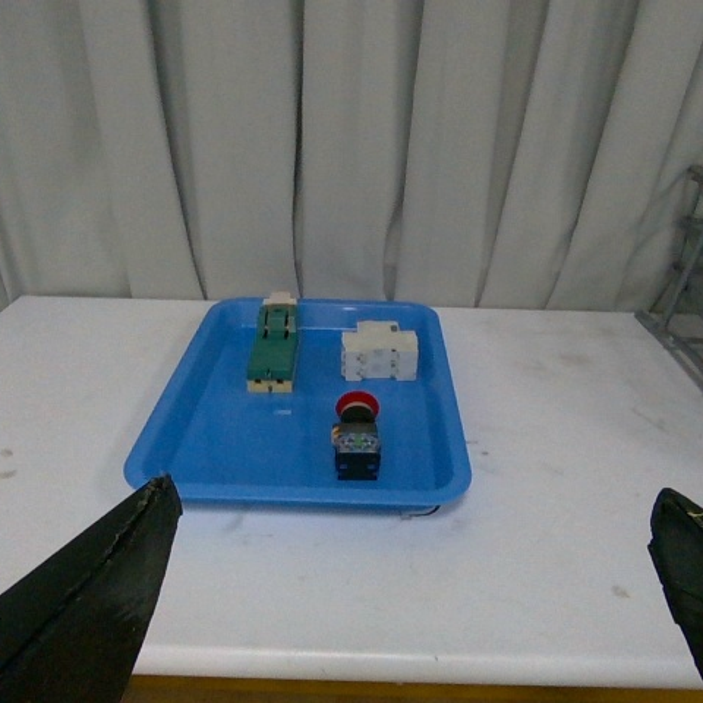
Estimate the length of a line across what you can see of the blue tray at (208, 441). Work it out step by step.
Real size ≈ 26.0 cm
Opposite edges: (162, 395), (459, 409)
Size in pixels = √((459 − 162)² + (409 − 395)²) = 297 px
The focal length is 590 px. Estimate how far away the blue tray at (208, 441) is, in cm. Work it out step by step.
Distance = focal length × real size / size in pixels = 590 × 26.0 / 297 = 51.6 cm
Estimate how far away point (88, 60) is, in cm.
57.3
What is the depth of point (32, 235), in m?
0.685
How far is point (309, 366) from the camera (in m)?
0.619
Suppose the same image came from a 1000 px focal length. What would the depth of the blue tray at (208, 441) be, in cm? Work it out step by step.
Distance = focal length × real size / size in pixels = 1000 × 26.0 / 297 = 87.5 cm
